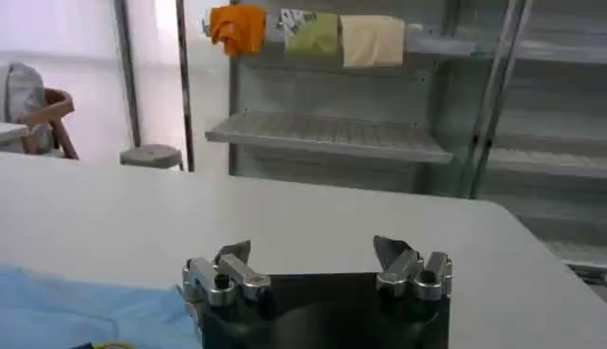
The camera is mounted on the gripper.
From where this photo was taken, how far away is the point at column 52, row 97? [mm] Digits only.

1572

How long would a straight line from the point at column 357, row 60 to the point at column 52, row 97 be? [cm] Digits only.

155.3

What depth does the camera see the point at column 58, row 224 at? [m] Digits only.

0.439

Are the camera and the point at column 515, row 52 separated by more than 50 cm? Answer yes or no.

yes

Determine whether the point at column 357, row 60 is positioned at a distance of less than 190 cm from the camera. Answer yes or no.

yes

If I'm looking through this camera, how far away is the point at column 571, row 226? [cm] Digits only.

142.5

